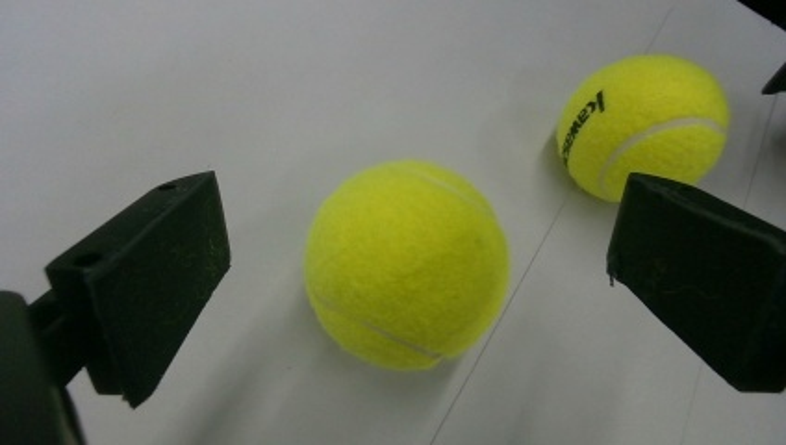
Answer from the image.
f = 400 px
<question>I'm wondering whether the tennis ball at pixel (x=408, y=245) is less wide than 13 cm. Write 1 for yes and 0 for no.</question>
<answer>1</answer>
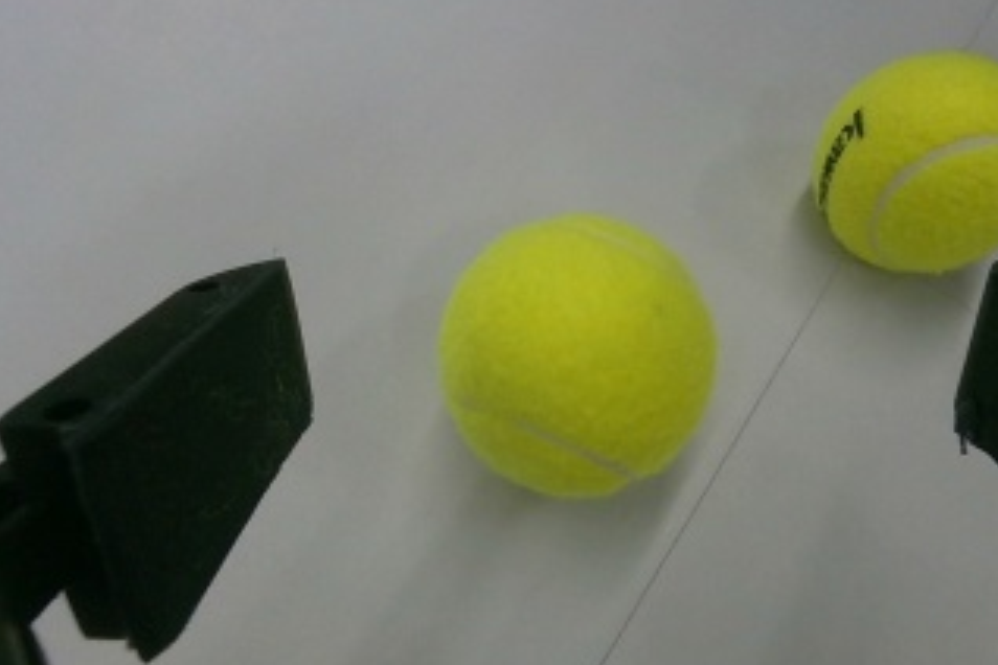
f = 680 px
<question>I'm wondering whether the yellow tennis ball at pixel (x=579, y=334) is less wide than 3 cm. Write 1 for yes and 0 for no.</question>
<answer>0</answer>
